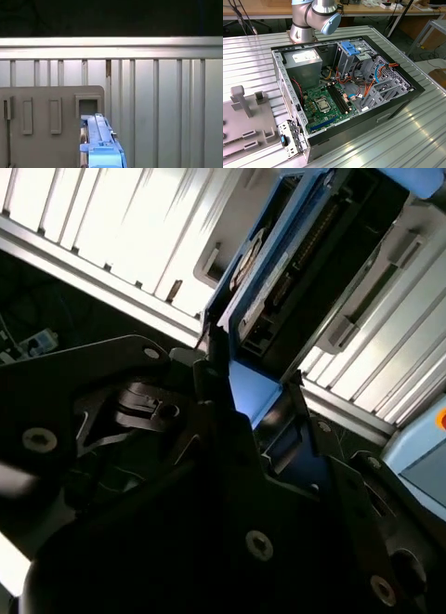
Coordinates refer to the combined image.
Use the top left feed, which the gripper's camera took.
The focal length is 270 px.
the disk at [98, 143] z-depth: 16.3 cm
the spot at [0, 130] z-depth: 42.5 cm
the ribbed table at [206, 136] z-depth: 47.7 cm
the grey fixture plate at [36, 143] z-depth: 43.5 cm
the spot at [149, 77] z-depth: 46.1 cm
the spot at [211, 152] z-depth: 48.0 cm
